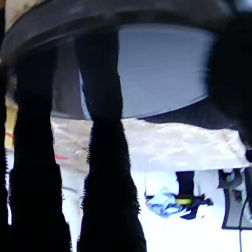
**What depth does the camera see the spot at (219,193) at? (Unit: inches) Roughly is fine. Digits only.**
103

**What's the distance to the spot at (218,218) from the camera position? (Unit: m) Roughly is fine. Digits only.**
2.64

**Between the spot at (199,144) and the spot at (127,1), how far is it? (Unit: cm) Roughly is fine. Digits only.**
55

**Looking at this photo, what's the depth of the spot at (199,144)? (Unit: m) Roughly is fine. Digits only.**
0.61

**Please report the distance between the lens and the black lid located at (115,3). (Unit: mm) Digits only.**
82

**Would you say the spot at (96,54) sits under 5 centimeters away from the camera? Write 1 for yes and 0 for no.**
0

